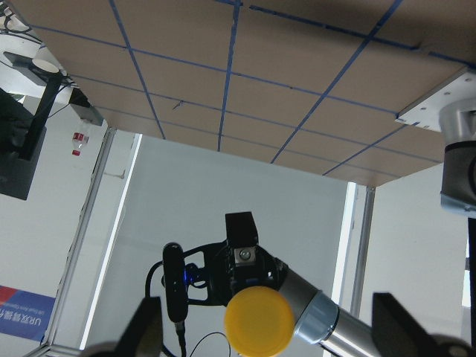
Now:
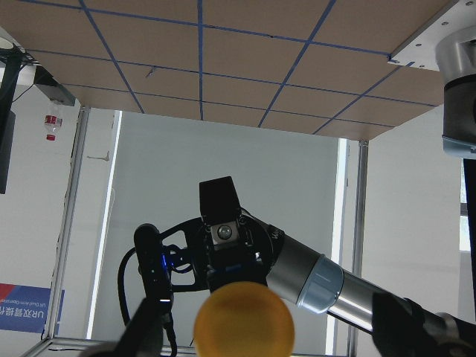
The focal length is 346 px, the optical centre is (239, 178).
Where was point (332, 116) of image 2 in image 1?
[342, 161]
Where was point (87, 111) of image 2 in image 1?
[113, 133]
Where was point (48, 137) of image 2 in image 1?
[74, 152]
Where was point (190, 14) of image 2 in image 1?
[220, 62]
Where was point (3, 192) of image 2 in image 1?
[25, 198]
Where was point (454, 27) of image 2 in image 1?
[456, 97]
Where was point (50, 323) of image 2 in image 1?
[50, 330]
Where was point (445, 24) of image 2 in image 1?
[447, 94]
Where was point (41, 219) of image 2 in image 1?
[52, 228]
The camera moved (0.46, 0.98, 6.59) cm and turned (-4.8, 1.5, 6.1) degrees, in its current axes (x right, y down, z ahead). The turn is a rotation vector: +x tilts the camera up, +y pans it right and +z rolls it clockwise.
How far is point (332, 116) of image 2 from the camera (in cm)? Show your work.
In image 1: (342, 161)
Lens distortion: small
With the camera's turn undone = (342, 161) rotated by (4.8, -1.5, -6.1) degrees = (329, 122)
Shift in y = 122 - 116 = 6 px, too small to triangulate
Estimated depth ~ 123.8 cm
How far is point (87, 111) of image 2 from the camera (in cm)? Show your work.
In image 1: (113, 133)
Lens distortion: small
With the camera's turn undone = (113, 133) rotated by (4.8, -1.5, -6.1) degrees = (95, 117)
Shift in x = 95 - 87 = 8 px, too small to triangulate
Estimated depth ~ 138.0 cm
